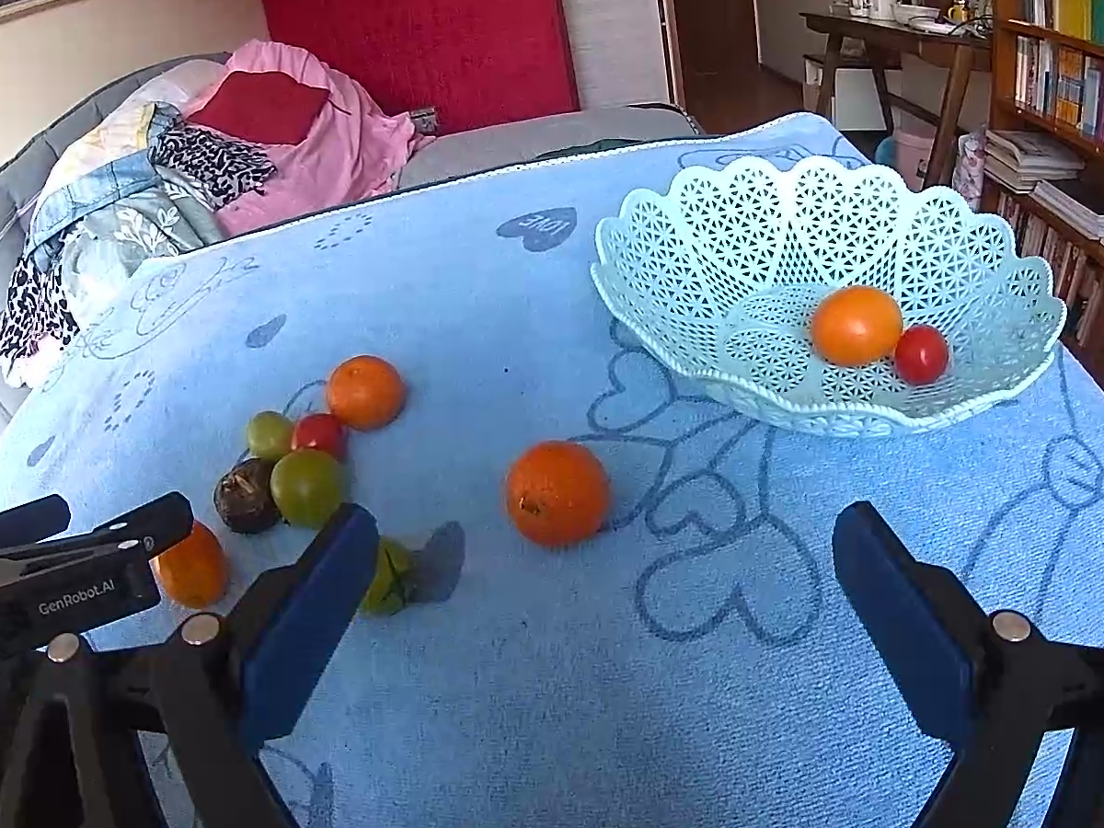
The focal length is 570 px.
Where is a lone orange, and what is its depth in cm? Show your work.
Pixel: (557, 491)
Edge pixels: (504, 494), (611, 494)
Size in the image = 611 - 504 = 107 px
Actual size ≈ 3.7 cm
Depth = focal length × actual size / size in the image = 570 × 3.7 / 107 = 19.7 cm
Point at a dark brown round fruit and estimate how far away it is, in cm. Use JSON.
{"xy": [246, 499], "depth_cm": 21.1}
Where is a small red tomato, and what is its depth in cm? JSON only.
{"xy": [922, 353], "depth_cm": 21.6}
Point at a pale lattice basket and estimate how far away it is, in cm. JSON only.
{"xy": [763, 337], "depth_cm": 26.7}
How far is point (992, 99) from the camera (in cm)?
129.8
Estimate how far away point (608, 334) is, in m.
0.297
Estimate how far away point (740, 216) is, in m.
0.313
